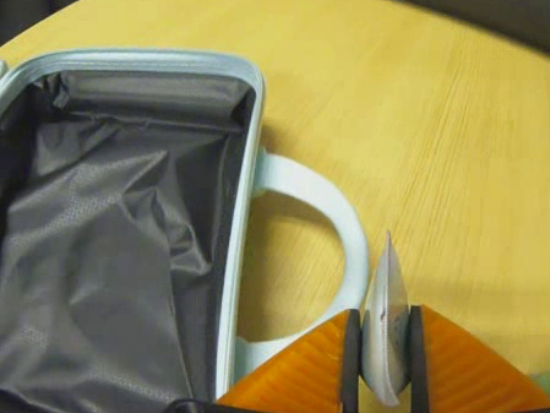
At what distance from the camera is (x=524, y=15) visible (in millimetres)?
386

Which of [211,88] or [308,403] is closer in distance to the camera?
[308,403]

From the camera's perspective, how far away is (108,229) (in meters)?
0.260

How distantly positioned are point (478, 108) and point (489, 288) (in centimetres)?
22.0

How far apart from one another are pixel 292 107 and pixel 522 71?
30.0 cm

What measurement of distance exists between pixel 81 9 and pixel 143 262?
495 millimetres

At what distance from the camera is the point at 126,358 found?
20.6 centimetres

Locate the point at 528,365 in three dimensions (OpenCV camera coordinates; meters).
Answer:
(0.148, 0.124, 0.193)

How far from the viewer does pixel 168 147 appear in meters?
0.296

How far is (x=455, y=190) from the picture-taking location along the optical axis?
0.283 m

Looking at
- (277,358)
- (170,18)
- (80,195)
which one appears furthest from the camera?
(170,18)

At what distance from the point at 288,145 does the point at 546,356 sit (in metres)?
0.265

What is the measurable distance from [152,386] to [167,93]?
22.8 centimetres

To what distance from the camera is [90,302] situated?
22.9 cm

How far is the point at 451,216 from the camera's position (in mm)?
268

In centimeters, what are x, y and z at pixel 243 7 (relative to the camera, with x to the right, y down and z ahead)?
(-6.0, -29.5, 46.8)

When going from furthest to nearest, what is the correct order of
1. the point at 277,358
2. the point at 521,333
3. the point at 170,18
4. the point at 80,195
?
the point at 170,18 → the point at 80,195 → the point at 521,333 → the point at 277,358

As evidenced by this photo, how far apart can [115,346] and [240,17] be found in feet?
1.435

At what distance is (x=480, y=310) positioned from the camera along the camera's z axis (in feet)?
0.728

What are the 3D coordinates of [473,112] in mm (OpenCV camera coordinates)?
(193, -105, 339)

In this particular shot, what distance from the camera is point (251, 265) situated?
0.825 ft

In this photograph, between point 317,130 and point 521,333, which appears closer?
point 521,333

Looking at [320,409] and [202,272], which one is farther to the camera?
[202,272]
